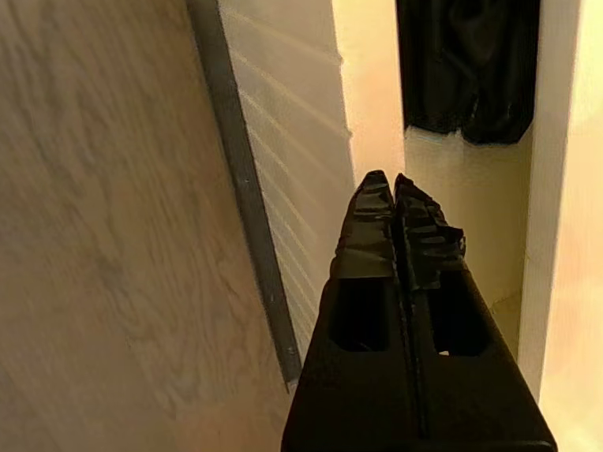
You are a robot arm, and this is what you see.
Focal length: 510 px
The actual distance between the spot at pixel x=121, y=273 and the spot at pixel x=31, y=415 is close to 218 millimetres.
Of the pair the spot at pixel x=320, y=154 and the spot at pixel x=174, y=213, the one farther out is the spot at pixel x=174, y=213.
Going straight from the spot at pixel x=498, y=54 to the spot at pixel x=480, y=10 covers 23 millimetres.
The range from the camera to the spot at pixel x=31, y=415 is 651 millimetres.
